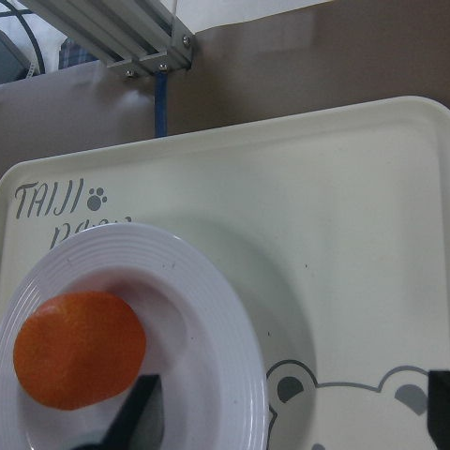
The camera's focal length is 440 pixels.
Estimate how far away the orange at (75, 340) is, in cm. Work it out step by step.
True size ≈ 6.7 cm
Endpoints: (60, 295), (96, 401)
Size in the image = √((96 - 60)² + (401 - 295)²) = 112 px
Depth = focal length × true size / size in the image = 440 × 6.7 / 112 = 26.3 cm
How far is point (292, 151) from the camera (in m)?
0.291
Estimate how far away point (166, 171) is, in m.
0.330
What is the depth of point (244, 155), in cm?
30.6
